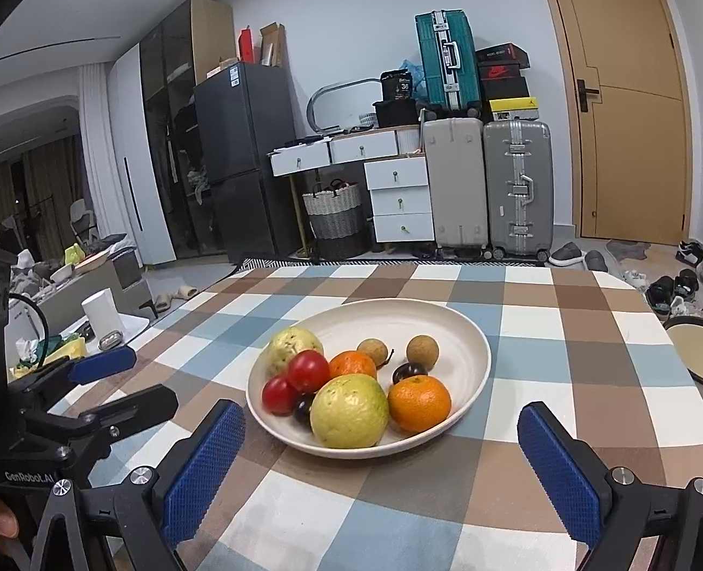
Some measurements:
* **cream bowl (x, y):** column 468, row 339
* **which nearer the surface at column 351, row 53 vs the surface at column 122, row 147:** the surface at column 351, row 53
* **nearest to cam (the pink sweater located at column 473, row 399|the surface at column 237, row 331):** not in view
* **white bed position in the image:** no white bed in view
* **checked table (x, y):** column 555, row 329
